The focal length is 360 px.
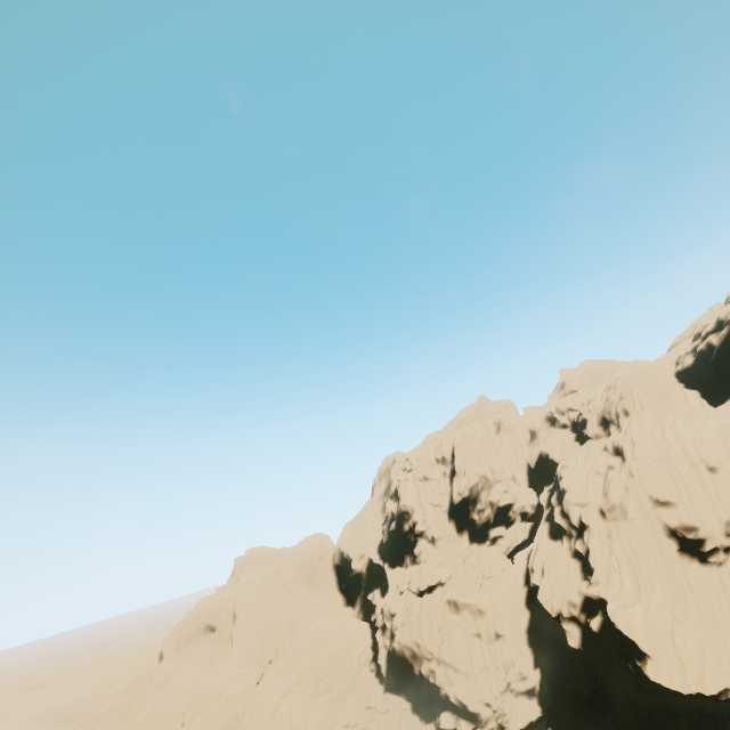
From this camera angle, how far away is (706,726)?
32.1 m

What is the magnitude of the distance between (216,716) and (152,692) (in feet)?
40.6

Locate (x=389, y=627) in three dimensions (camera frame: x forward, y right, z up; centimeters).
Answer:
(5381, 362, -3876)

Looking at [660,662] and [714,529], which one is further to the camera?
[714,529]

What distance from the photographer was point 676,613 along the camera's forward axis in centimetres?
3256

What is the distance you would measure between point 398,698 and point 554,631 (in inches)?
949

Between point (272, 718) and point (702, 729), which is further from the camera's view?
point (272, 718)

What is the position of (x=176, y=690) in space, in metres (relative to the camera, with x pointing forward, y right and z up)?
(54.03, -27.94, -48.21)

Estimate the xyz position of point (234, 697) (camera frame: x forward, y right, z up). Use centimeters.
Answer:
(5234, -1873, -4768)

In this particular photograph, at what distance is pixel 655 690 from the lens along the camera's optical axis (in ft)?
102

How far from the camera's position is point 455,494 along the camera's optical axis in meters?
56.6

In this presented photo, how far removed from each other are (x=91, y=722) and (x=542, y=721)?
60.0 metres

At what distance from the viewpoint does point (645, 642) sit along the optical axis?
102 feet

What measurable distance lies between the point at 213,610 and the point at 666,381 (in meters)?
90.1

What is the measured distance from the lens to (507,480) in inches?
2384

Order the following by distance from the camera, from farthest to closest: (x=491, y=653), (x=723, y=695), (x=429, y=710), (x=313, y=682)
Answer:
(x=313, y=682), (x=429, y=710), (x=491, y=653), (x=723, y=695)

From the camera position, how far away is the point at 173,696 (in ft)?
176

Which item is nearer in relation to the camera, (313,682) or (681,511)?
(681,511)

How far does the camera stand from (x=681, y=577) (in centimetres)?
3534

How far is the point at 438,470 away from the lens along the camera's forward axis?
59094 mm

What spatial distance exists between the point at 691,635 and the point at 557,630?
15.9 meters

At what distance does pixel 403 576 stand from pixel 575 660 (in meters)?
23.8

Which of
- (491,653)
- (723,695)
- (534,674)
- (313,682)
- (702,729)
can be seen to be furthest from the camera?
(313,682)
